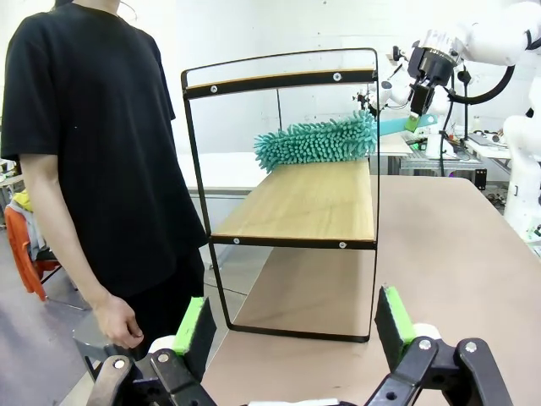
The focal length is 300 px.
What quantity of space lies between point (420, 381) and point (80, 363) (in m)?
1.69

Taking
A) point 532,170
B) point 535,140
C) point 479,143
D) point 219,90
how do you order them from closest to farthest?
point 219,90 < point 535,140 < point 532,170 < point 479,143

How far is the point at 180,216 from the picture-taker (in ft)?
2.17

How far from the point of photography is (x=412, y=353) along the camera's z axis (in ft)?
0.29

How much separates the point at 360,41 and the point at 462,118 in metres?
1.32

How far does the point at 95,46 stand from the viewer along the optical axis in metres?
0.41

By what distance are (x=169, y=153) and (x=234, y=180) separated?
566mm

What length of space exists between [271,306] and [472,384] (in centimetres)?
42.1

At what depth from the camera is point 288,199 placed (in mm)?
455

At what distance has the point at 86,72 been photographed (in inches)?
15.58

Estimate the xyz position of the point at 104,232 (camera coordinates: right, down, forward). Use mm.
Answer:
(-305, 24, 481)

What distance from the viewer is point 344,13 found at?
2.69 meters

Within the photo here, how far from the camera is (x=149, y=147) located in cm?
56.0

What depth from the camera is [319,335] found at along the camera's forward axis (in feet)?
1.31

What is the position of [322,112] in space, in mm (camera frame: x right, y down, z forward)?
(498, -1155, 3184)

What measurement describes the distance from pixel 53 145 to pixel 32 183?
0.236 feet

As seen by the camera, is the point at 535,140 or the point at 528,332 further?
the point at 535,140

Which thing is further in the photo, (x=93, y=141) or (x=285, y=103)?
(x=285, y=103)

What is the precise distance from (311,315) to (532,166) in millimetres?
847

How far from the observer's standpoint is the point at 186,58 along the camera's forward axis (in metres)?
1.78

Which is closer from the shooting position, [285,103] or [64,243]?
[64,243]

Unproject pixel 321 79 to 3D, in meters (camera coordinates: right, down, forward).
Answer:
(0.042, -0.130, 0.263)

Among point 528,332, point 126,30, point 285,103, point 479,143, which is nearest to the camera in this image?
point 528,332
